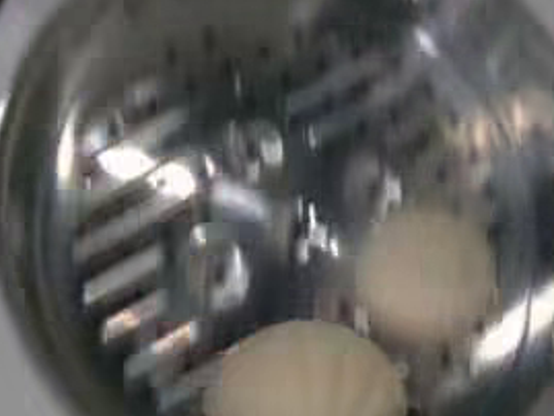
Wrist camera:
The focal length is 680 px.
- is the spot at pixel <36, 118> nearer to camera compared to the spot at pixel <351, 392>
Write 1 for yes and 0 for no.
- 0
- Estimate the distance that separates the spot at pixel <351, 392> and the spot at pixel <167, 293>.
- 0.166 m
- Need depth of the spot at pixel <538, 229> from the camera.
- 0.357 m
- Estimate the distance between the camera and the spot at pixel <178, 375>.
- 0.354 m
- Let me know the depth of the spot at pixel <167, 293>.
- 0.366 m
- For the log: distance between the spot at pixel <178, 375> and the spot at pixel <499, 355>?
- 0.167 m
- Is the spot at pixel <499, 355> out past 0.52 m from the camera? Write 1 for yes and 0 for no.
- 0
- What's the depth to the spot at pixel <116, 392>?
- 0.347 m
